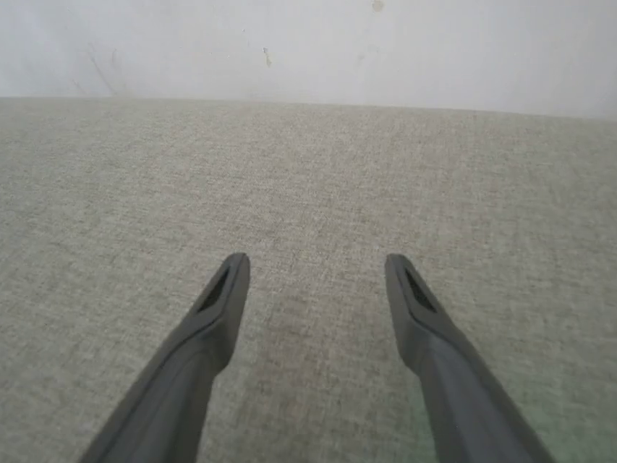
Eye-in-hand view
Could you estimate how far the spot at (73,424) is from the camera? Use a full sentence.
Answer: The spot at (73,424) lies at roughly 98 millimeters from the camera.
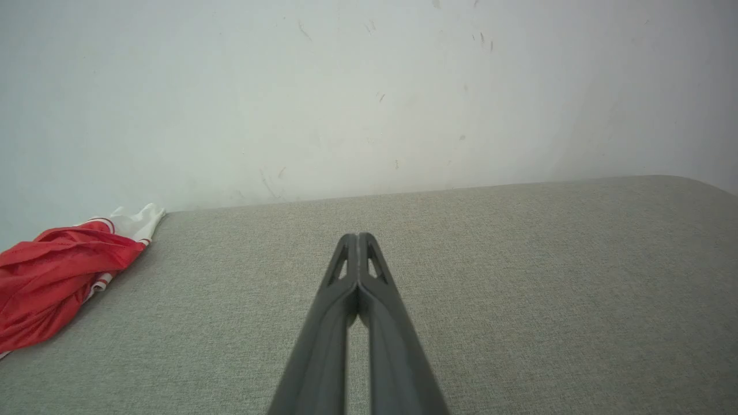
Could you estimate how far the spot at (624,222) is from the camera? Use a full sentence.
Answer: The spot at (624,222) lies at roughly 350 millimeters from the camera.
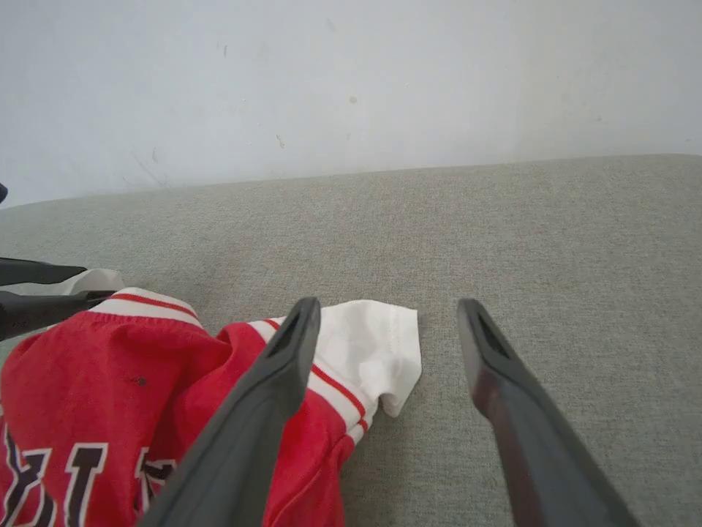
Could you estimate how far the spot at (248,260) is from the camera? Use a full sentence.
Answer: The spot at (248,260) lies at roughly 316 millimeters from the camera.
